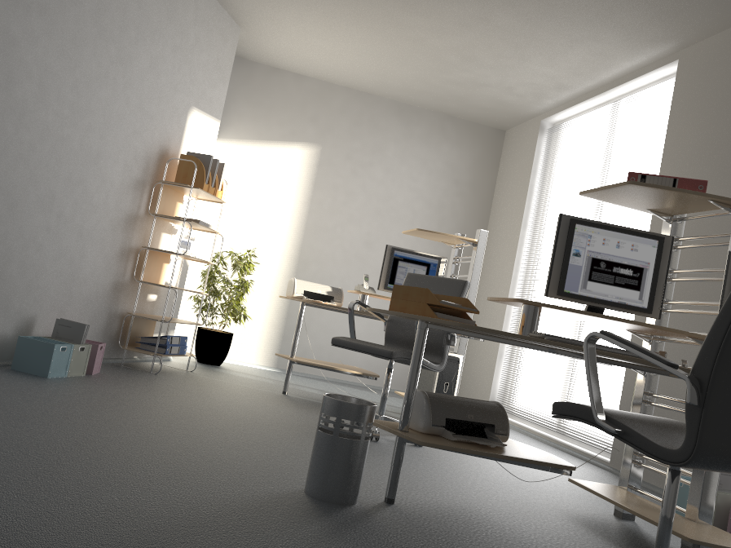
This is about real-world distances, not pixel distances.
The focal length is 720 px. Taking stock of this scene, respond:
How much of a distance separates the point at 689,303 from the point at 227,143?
4.95 metres

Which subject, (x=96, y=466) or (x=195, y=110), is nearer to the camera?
(x=96, y=466)

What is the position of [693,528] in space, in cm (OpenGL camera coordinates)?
(127, -98, -283)

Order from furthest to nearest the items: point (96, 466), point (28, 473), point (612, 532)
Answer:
point (612, 532), point (96, 466), point (28, 473)

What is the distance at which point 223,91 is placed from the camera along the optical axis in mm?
6273

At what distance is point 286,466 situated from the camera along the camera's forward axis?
308 centimetres

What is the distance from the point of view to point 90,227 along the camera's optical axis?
4.75 m

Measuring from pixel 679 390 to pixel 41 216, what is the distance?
4001 millimetres

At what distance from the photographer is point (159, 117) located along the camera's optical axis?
5.33 m

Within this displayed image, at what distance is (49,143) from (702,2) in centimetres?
405

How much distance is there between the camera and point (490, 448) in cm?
283

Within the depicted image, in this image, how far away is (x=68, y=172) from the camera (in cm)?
442

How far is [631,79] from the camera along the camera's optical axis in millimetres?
5702

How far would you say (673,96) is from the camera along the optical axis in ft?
16.9

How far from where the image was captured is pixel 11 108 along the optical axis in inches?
152

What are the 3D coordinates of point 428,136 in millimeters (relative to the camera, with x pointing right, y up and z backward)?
(664, 1457, -7658)

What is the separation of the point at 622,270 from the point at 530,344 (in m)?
0.71

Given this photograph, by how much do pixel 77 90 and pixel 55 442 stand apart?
251cm

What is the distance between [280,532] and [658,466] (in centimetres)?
316

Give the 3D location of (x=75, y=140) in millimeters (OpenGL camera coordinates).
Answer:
(-1800, 827, -4429)

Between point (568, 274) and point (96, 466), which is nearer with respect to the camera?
point (96, 466)

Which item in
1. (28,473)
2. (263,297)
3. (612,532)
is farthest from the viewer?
(263,297)

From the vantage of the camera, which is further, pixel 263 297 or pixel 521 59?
pixel 263 297
